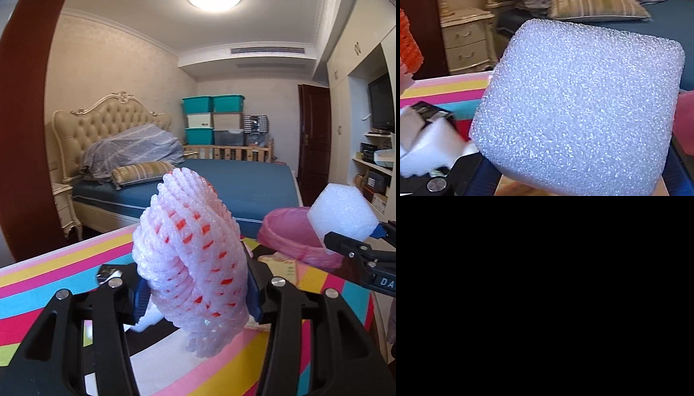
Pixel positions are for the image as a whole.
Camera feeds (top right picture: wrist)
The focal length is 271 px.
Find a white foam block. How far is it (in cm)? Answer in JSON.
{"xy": [580, 113], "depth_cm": 8.9}
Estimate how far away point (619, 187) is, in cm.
8.0
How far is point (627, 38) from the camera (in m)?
0.10
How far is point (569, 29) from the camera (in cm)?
10.7
